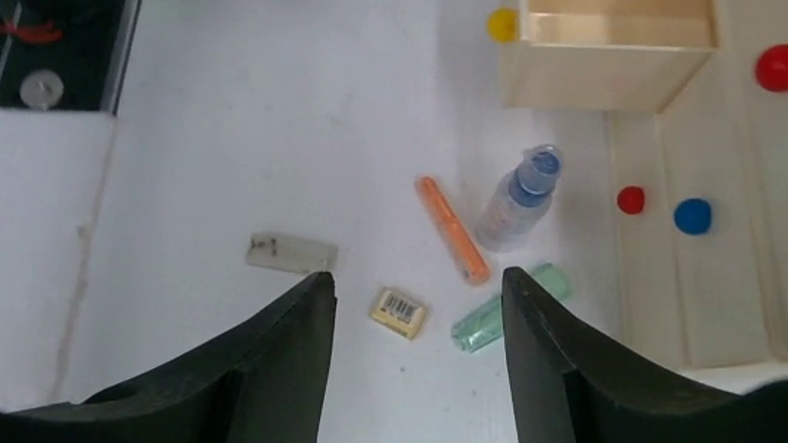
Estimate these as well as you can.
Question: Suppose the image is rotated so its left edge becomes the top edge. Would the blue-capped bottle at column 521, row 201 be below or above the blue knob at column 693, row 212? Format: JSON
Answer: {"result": "above"}

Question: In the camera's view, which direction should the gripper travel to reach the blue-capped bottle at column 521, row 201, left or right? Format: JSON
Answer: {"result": "right"}

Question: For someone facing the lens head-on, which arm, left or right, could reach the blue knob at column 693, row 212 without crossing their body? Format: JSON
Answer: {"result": "left"}

